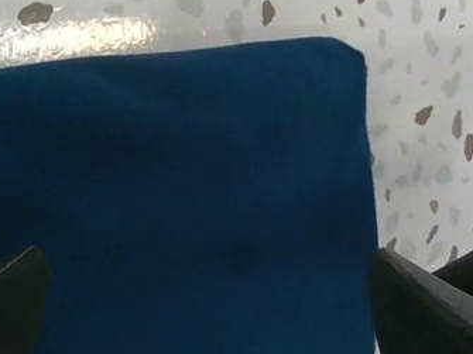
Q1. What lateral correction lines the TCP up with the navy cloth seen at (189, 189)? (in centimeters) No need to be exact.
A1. 1 centimeter left

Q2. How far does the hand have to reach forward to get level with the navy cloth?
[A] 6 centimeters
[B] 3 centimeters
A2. [A]

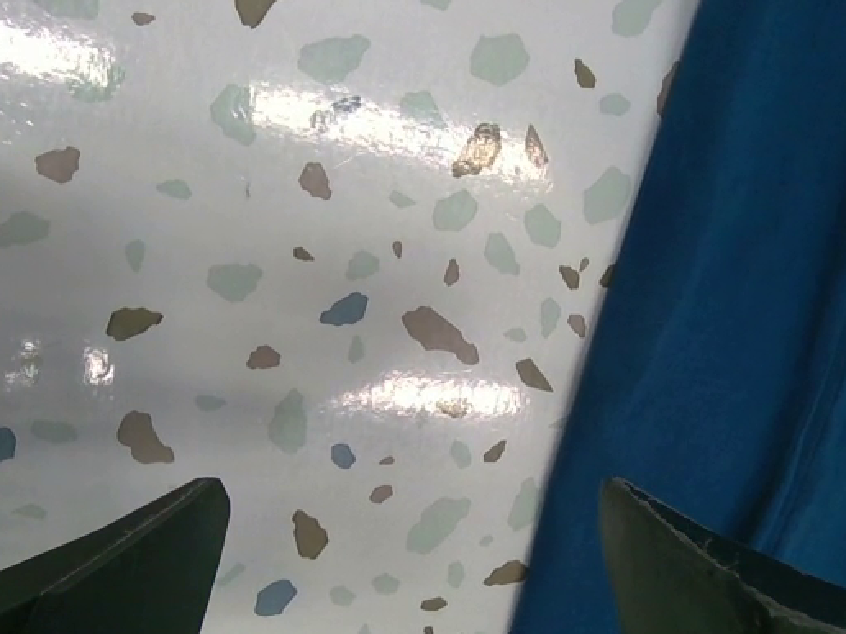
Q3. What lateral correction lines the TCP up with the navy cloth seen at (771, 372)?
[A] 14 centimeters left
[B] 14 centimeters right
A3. [B]

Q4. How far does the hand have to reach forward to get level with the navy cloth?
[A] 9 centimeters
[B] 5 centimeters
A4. [A]

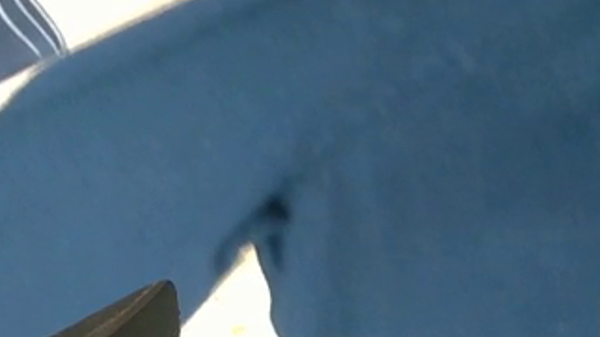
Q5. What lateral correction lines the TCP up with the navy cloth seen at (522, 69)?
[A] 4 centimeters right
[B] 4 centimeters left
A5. [A]

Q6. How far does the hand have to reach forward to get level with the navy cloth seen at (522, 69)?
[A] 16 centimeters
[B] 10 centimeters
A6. [B]

